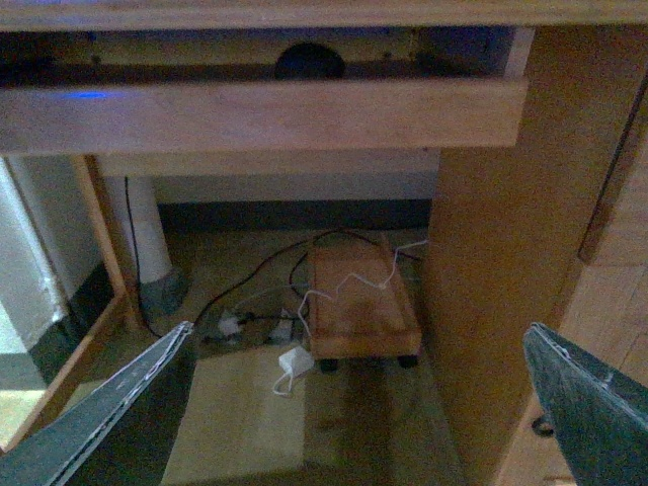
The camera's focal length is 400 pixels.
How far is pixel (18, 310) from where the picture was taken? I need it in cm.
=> I'd say 81.3 cm.
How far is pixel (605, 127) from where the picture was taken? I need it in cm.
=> I'd say 35.3 cm.
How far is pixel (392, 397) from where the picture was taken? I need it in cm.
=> I'd say 88.4 cm.
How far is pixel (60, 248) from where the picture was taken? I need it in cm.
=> I'd say 89.4 cm.
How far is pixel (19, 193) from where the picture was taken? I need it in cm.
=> I'd say 78.9 cm.
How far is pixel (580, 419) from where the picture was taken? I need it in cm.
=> I'd say 8.2 cm.
